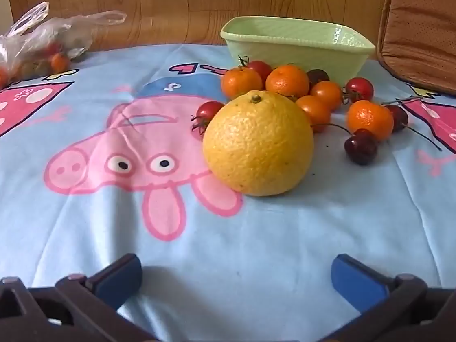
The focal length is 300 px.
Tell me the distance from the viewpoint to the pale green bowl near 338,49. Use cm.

27.3 cm, roughly.

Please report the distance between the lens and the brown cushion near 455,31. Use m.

Depth: 0.387 m.

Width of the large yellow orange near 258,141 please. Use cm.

Maybe 6.2 cm.

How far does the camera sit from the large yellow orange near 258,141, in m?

Roughly 0.158 m.

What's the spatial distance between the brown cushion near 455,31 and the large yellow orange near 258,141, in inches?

It comes to 20.1 in.

